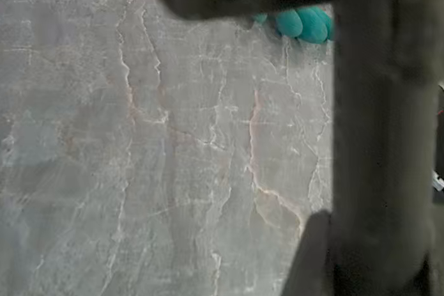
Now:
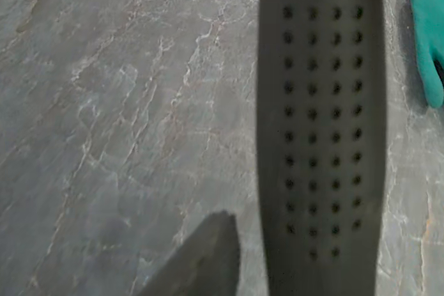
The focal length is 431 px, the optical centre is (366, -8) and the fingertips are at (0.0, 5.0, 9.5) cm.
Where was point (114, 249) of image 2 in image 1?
out of view
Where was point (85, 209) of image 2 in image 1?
out of view
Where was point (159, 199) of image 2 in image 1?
out of view
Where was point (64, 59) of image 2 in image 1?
out of view
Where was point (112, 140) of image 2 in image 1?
out of view
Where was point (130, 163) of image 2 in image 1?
out of view
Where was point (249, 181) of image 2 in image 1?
[81, 89]
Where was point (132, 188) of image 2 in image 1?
out of view
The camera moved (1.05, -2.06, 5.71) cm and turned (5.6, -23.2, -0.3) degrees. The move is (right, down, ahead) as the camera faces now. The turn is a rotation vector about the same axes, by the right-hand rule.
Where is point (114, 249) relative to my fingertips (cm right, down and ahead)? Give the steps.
In image 1: out of view, so can't triangulate
Estimated depth ≈ 21.4 cm
Right of the camera ≈ -12.6 cm
Down from the camera ≈ 12.0 cm
From the fingertips = (right, down, depth) − fingertips = (-12.6, 12.0, 21.4) − (0.0, 5.0, 9.5) = (-12.6, 7.0, 11.9) cm
Is that point where the fingertips would close? no
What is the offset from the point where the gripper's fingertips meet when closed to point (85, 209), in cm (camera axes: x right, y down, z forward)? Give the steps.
In image 1: out of view, so can't triangulate
Estimated depth ≈ 22.3 cm
Right of the camera ≈ -14.6 cm
Down from the camera ≈ 10.5 cm
From the fingertips = (right, down, depth) − fingertips = (-14.6, 10.5, 22.3) − (0.0, 5.0, 9.5) = (-14.6, 5.5, 12.8) cm
Is that point where the fingertips would close? no
